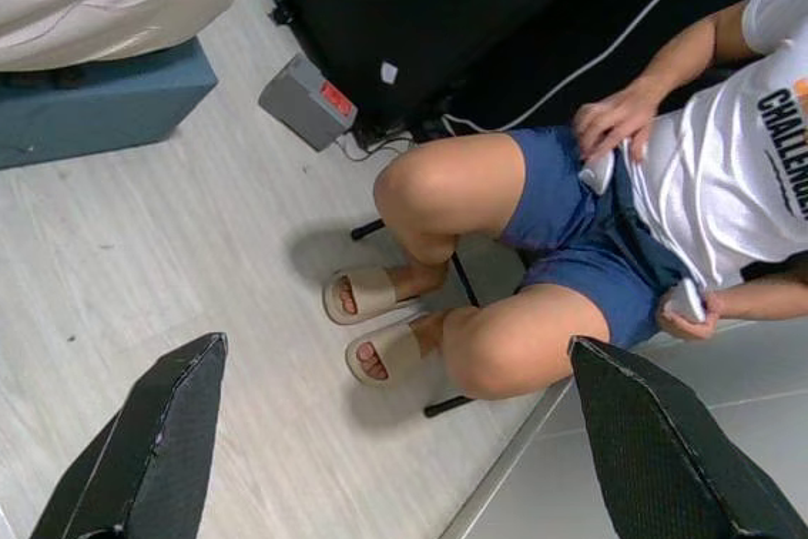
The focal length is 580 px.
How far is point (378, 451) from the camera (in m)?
1.083
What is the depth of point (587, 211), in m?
0.890
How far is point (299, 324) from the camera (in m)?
1.073
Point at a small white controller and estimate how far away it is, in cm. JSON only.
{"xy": [686, 303], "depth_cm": 82.2}
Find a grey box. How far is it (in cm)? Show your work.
Pixel: (299, 96)
Edges: (276, 75), (338, 135)
Size in pixels = √((338 − 276)² + (135 − 75)²) = 86 px
Actual size ≈ 17.3 cm
Depth = focal length × actual size ÷ size in pixels = 580 × 17.3 ÷ 86 = 116.7 cm
